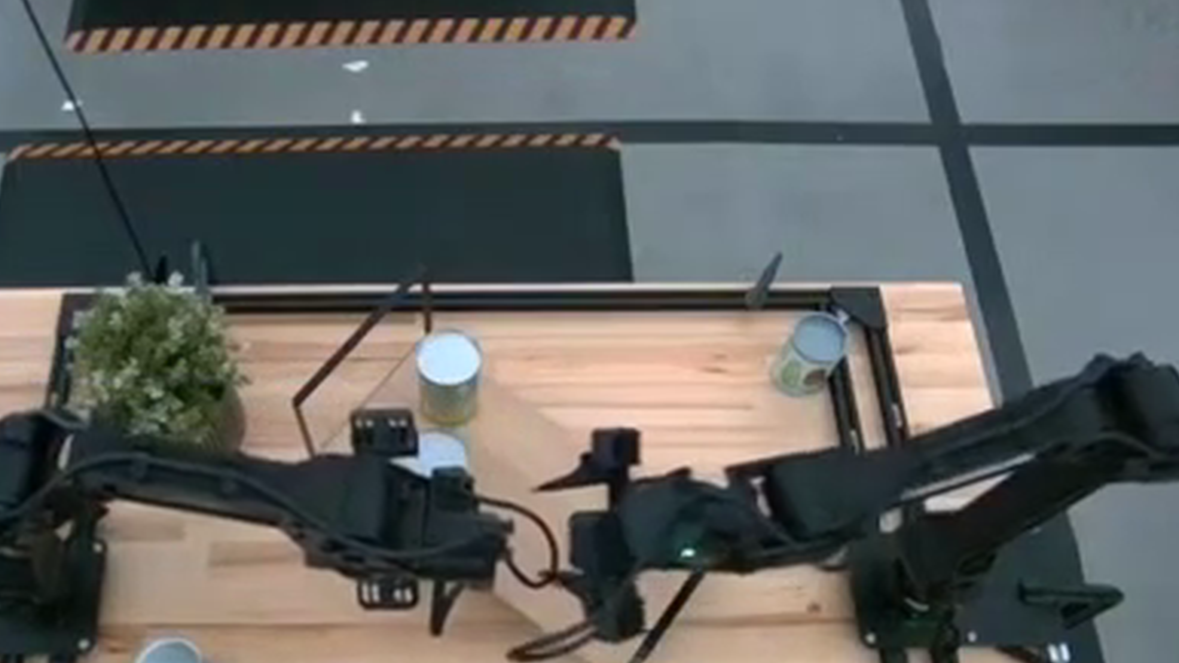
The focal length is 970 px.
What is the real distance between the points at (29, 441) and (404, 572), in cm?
28.6
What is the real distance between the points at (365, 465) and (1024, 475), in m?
0.543
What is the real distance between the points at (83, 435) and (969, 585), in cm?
78.7
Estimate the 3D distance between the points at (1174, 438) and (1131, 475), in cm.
3.6
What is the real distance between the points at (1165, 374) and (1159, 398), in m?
0.021
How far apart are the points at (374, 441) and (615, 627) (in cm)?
26.0
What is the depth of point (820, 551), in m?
0.717
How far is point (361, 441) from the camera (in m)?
0.850
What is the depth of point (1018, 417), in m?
0.676
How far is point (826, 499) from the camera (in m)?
0.712
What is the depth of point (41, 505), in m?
0.664
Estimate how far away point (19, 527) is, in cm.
68.3
